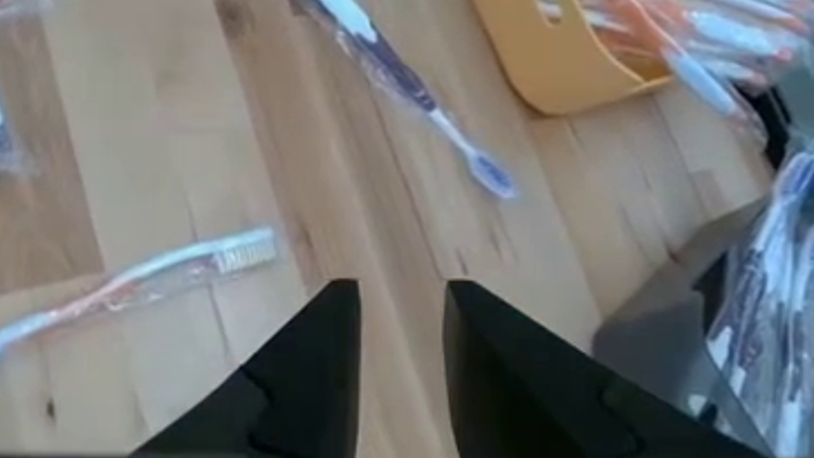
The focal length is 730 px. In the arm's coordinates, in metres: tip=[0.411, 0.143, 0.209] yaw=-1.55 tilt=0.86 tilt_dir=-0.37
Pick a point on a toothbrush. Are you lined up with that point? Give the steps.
Toothbrush: pixel (371, 48)
Spot straight below the gripper: (144, 432)
Error right in the picture ≈ 0.103 m
Error up in the picture ≈ 0.209 m
Picture right, in the arm's axes = (cos(yaw), sin(yaw)) = (cos(-1.55), sin(-1.55)) = (0.021, -1.000)
Picture up, in the arm's axes = (-sin(yaw), cos(yaw)) = (1.000, 0.021)
Move = error right × picture right + error up × picture up = 0.103 × (0.021, -1.000) + 0.209 × (1.000, 0.021) = (0.211, -0.099) m
Goal = tip + move = (0.411, 0.143) + (0.211, -0.099) = (0.622, 0.044) m
Length of the move = √(0.211² + (-0.099)²) = 0.233 m
Lined up (within 0.02 m)? 0.233 ≥ 0.02, so no
